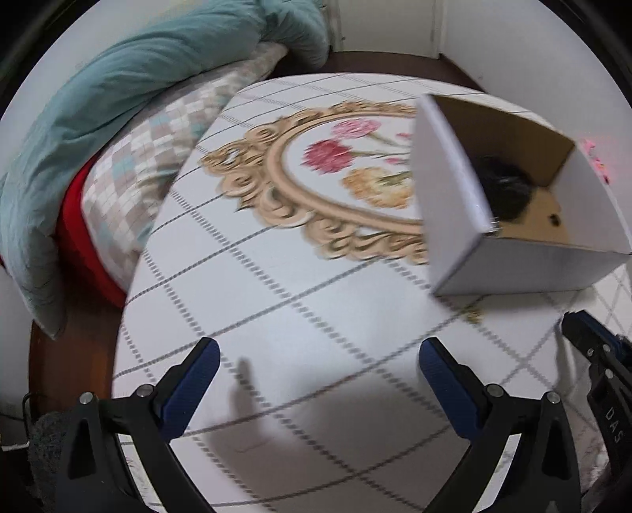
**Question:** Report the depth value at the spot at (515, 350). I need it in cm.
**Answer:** ~11.4cm.

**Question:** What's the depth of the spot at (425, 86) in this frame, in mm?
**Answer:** ~255mm.

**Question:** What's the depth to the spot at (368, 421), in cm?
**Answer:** ~11.3cm.

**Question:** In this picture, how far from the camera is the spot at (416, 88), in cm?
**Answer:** ~25.2cm.

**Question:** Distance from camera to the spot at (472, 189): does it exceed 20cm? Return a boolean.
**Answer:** False

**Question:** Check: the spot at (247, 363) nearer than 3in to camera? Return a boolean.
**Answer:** False

